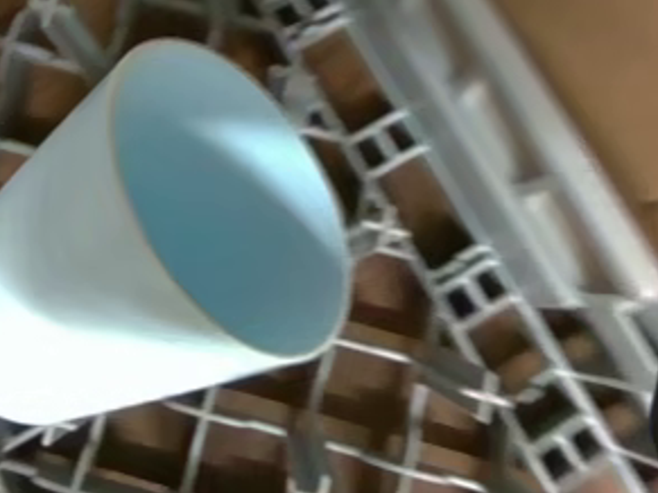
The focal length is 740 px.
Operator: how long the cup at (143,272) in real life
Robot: About 3.9 inches.
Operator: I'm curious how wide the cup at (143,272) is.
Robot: About 2.6 inches.
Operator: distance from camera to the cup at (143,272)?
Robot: About 5.2 inches.
